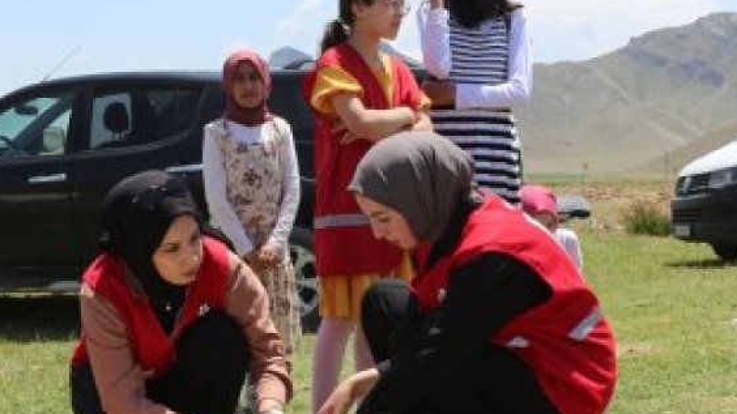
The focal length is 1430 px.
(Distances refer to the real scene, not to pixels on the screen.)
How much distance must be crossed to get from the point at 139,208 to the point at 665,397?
255 cm

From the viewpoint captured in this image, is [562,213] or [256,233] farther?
[562,213]

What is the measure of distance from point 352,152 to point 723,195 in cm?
910

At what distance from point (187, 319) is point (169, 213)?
0.45 meters

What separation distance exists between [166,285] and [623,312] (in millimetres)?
5535

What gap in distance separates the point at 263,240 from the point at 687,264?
8745mm

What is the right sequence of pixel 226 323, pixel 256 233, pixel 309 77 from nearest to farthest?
pixel 226 323
pixel 309 77
pixel 256 233

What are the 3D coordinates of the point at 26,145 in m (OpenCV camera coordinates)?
(-2.29, -0.41, 9.52)

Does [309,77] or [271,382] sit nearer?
[271,382]

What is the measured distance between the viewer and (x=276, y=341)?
4.43 metres

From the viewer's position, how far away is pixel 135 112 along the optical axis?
9.33m

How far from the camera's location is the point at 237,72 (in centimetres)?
614

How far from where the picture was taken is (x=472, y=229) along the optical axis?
3962 millimetres

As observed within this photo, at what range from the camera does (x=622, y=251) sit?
632 inches

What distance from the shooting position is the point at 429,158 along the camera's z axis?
392 centimetres

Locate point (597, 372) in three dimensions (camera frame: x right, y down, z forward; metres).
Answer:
(0.65, 0.47, 4.07)

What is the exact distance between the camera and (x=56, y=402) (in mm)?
6707

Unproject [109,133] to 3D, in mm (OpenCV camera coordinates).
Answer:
(-1708, -482, 9377)

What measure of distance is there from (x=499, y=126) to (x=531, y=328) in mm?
1355

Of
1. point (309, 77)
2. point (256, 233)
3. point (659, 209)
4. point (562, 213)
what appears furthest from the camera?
point (659, 209)

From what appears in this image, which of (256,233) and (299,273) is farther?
(299,273)

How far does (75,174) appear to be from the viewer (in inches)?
365

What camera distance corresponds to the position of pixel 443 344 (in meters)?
3.82
